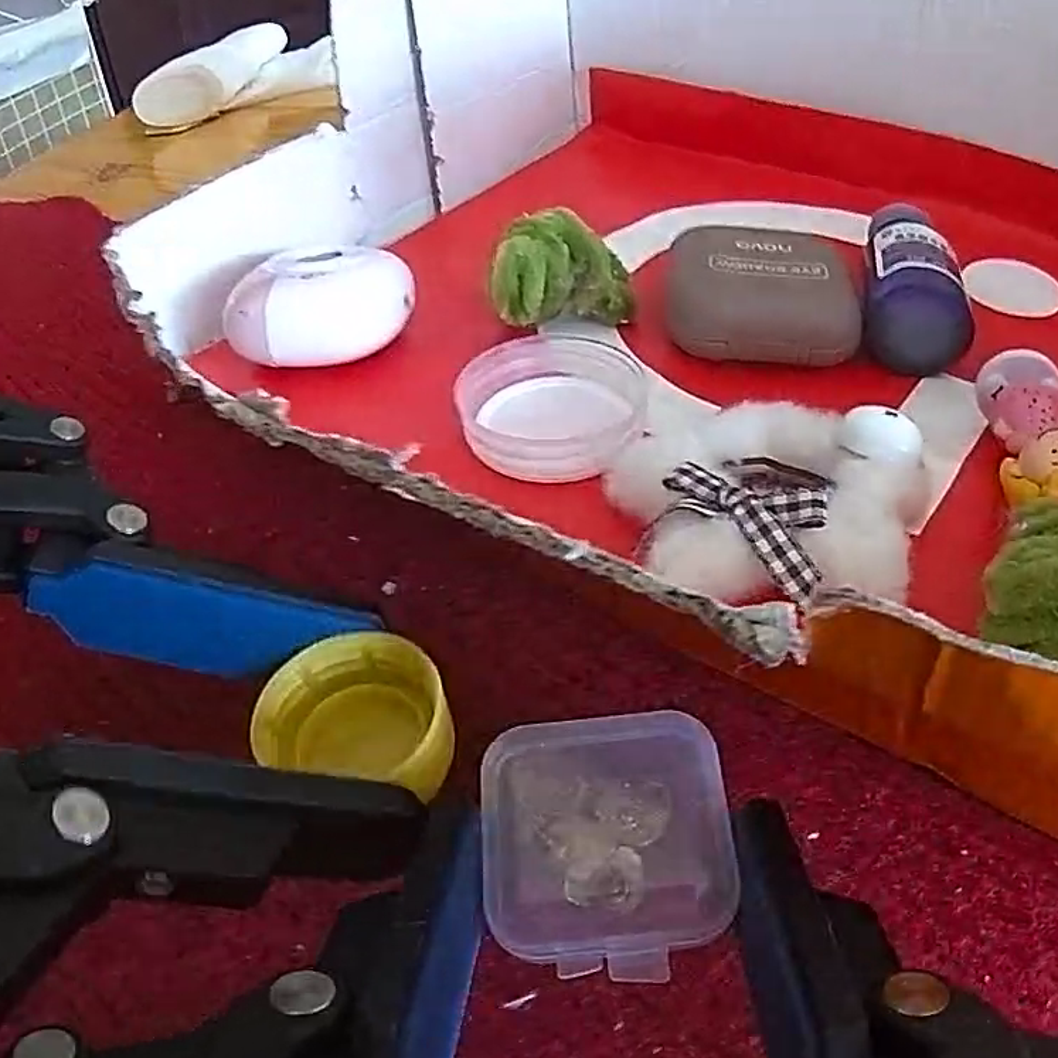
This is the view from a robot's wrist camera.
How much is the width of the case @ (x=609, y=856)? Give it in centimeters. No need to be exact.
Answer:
about 3 centimeters
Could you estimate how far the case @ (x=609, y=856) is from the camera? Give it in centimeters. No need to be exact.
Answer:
about 10 centimeters
